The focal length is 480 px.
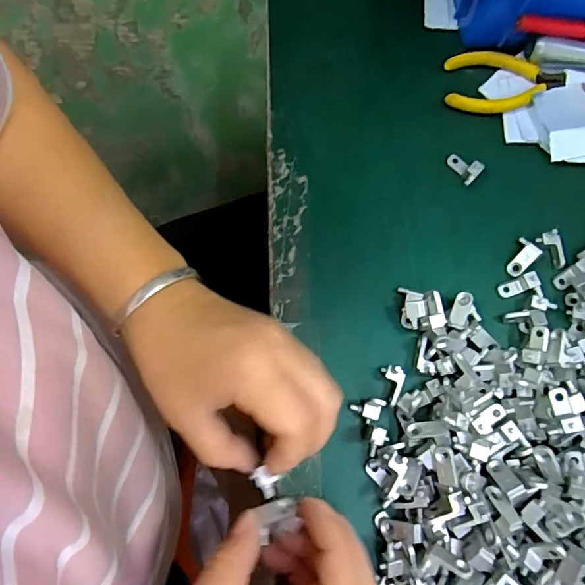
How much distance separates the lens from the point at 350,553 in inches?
8.20

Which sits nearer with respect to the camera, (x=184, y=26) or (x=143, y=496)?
(x=143, y=496)

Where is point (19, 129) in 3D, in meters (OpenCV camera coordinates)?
(-0.137, -0.082, 0.241)

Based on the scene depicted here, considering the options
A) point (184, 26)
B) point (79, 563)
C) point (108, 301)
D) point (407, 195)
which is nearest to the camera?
point (79, 563)

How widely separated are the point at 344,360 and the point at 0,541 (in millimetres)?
191

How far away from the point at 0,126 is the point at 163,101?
1063 millimetres

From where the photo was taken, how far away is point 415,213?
0.32 metres

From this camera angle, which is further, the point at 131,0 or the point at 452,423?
the point at 131,0

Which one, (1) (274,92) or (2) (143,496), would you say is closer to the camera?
(2) (143,496)

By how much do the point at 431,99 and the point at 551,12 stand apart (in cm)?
8.9

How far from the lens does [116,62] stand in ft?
3.97

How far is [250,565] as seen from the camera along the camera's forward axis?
0.753ft

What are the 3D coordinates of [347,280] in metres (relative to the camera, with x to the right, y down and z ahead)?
(0.035, -0.008, 0.311)

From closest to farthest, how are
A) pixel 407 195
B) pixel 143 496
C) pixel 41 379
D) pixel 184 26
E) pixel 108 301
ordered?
pixel 41 379
pixel 108 301
pixel 143 496
pixel 407 195
pixel 184 26

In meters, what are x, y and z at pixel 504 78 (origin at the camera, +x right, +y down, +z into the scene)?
(0.151, -0.153, 0.343)

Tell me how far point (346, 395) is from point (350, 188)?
0.447 feet

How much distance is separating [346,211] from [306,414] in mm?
149

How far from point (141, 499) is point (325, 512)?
0.12 m

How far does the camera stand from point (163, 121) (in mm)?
1136

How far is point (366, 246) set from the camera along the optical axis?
0.31 metres

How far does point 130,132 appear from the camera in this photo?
112.4cm

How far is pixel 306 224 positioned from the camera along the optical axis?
318mm

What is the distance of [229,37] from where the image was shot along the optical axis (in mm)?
1240
